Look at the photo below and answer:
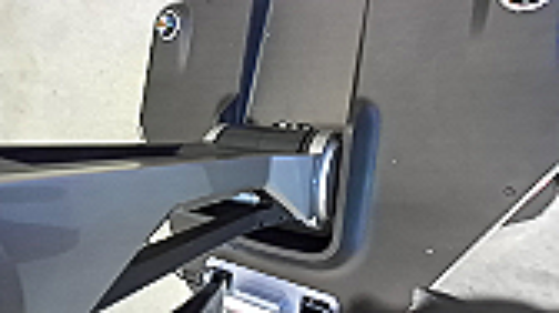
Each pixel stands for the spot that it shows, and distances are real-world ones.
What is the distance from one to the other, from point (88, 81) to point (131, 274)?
1117mm

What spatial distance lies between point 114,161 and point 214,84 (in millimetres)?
379

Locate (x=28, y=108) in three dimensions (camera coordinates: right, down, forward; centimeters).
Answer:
(-100.1, -19.4, 119.9)

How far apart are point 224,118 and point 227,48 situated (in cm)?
12.2

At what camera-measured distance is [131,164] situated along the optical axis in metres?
0.15

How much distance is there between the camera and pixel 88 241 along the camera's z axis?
134mm

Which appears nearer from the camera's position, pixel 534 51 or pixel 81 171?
pixel 81 171

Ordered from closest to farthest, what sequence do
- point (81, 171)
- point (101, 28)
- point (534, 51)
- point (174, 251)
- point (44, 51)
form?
point (81, 171) < point (174, 251) < point (534, 51) < point (101, 28) < point (44, 51)

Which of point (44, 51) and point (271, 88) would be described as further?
point (44, 51)

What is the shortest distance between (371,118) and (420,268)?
19.2 cm

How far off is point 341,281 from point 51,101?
126.3 centimetres

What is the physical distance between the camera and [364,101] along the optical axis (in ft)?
1.30

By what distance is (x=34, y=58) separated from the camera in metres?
1.19

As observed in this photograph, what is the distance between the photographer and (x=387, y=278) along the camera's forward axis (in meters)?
0.37

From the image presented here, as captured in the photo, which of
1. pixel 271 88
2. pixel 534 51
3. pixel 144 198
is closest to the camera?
pixel 144 198

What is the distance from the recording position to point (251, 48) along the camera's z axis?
1.664 feet

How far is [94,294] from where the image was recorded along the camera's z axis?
13.9cm

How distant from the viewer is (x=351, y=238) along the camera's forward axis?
383 millimetres

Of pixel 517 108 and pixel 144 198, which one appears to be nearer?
pixel 144 198

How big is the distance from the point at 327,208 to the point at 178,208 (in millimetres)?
212

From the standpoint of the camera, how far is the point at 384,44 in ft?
1.29

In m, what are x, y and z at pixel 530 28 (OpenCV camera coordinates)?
(0.278, -0.142, 0.331)

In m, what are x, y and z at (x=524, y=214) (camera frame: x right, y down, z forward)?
(0.274, 0.065, 0.335)
